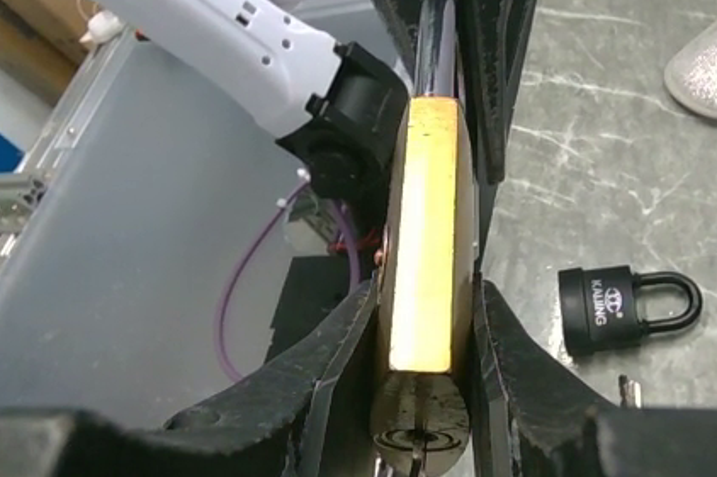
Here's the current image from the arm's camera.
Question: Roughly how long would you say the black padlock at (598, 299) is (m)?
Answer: I'd put the black padlock at (598, 299) at 0.086 m.

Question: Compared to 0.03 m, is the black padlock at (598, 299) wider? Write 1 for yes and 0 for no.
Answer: 1

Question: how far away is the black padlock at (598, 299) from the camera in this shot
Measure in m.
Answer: 0.426 m or so.

